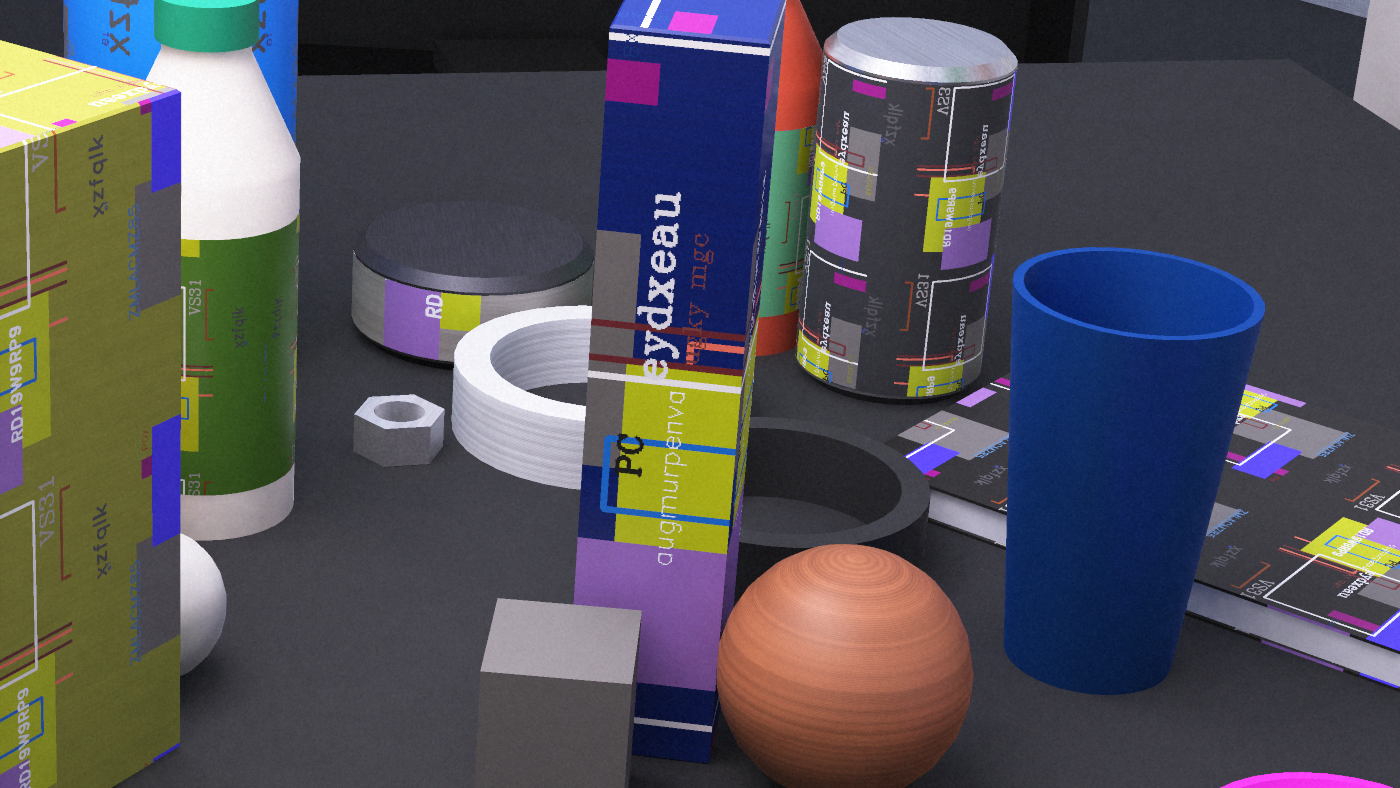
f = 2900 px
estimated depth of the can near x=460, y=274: 991mm
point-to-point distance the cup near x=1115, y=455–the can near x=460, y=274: 289mm
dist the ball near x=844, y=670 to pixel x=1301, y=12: 3324mm
